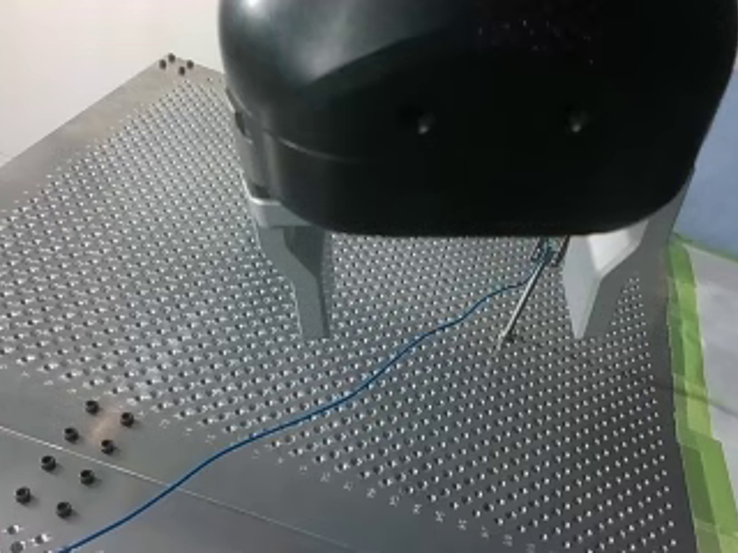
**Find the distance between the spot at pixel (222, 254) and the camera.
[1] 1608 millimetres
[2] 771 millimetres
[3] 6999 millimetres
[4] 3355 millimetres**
2

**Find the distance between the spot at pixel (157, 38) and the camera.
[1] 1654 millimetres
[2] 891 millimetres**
1

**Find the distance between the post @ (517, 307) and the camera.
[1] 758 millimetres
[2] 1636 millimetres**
1

